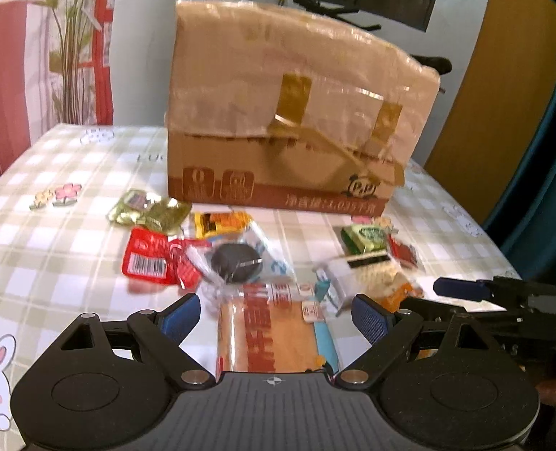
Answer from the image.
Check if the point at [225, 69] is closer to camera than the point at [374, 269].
Yes.
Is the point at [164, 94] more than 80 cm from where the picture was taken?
Yes.
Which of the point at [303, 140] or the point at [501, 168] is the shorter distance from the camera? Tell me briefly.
The point at [303, 140] is closer.
